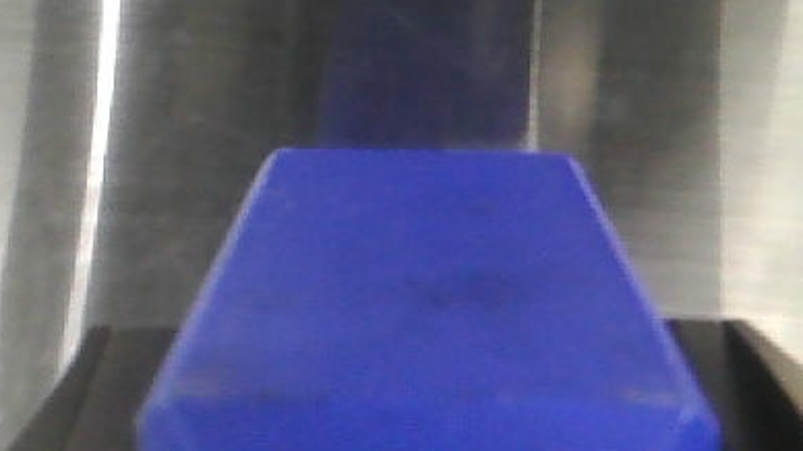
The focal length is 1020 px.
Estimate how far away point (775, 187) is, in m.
0.184
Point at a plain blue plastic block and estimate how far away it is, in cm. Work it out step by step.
Location: (429, 429)
Opposite edges: (150, 397), (702, 397)
Size in the image = 702 − 150 = 552 px
True size ≈ 3.7 cm
Distance = focal length × true size / size in the image = 1020 × 3.7 / 552 = 6.8 cm
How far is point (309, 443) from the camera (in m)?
0.067
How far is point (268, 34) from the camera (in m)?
0.182
